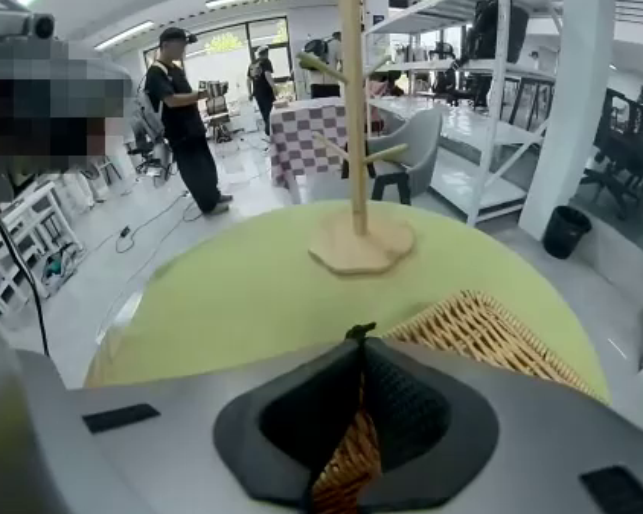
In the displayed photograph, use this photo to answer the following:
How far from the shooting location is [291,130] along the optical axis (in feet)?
4.603

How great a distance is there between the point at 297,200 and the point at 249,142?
9.467ft

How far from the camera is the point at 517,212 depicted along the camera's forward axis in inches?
53.30

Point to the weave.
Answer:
(491, 334)

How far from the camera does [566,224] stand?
854 mm

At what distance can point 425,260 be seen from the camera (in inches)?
11.53

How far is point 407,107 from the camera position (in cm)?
180.3

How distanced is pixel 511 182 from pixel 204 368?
2.063 m

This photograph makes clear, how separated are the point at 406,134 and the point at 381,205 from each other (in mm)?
754

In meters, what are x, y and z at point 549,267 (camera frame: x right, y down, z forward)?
(1.341, 0.115, 0.982)

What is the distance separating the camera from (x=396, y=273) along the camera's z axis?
0.286 meters

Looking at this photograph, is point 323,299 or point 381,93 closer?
point 323,299

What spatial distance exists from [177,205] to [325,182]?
65.64 inches

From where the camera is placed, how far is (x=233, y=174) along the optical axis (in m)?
2.734

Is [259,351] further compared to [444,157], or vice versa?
[444,157]

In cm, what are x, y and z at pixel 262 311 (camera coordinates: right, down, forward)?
(-7.1, 6.6, 28.0)

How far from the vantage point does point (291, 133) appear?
4.647ft

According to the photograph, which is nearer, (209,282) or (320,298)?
(320,298)
